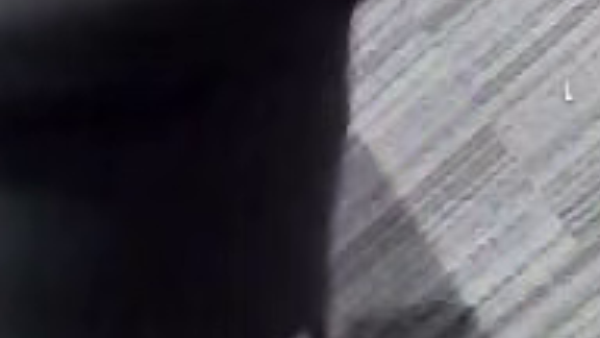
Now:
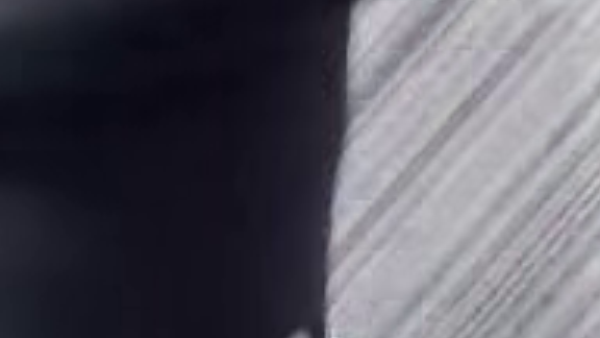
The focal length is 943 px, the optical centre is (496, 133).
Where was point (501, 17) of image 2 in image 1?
out of view
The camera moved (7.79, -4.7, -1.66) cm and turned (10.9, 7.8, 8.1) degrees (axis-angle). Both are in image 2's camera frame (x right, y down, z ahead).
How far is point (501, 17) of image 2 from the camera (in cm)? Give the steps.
In image 1: out of view, so can't triangulate
Estimated depth ≈ 70.2 cm
